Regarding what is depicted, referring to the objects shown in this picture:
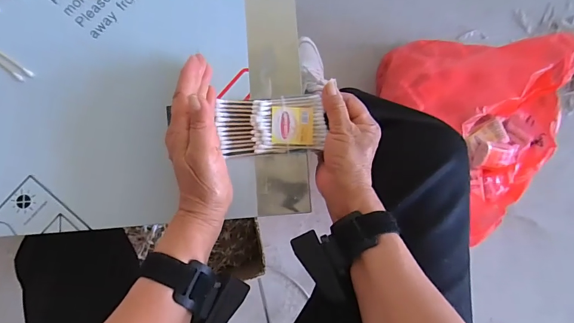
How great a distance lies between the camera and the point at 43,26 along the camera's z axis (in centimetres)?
35.1

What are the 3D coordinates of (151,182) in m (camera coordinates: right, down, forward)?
(-0.148, 0.022, 0.377)

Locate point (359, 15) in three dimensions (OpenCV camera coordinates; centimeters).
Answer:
(18.9, -38.7, 95.3)

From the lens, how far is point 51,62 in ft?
1.160

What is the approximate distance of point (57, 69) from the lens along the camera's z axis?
0.355 metres

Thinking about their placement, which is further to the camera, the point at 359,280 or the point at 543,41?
the point at 543,41

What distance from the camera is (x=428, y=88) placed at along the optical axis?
0.740 meters

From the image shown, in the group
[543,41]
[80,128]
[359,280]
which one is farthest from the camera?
[543,41]

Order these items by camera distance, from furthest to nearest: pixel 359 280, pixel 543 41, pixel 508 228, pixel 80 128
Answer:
pixel 508 228
pixel 543 41
pixel 80 128
pixel 359 280

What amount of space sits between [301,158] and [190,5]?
0.677ft

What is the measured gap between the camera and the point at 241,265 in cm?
76.7

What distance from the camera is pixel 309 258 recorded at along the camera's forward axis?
35.3 centimetres

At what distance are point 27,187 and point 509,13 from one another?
112.3 centimetres

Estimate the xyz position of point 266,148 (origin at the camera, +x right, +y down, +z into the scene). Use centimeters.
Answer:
(-2.2, -1.4, 37.4)

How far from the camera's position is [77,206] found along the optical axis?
13.84 inches

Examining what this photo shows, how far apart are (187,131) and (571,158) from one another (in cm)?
104.3

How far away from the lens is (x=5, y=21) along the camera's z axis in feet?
1.131

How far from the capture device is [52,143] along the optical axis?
0.351 meters

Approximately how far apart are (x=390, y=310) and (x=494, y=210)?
0.504 metres

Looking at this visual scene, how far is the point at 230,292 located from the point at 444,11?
92.3 cm

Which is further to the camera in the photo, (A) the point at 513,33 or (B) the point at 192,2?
(A) the point at 513,33

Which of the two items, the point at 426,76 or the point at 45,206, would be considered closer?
the point at 45,206

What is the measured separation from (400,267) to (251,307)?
58.9 centimetres
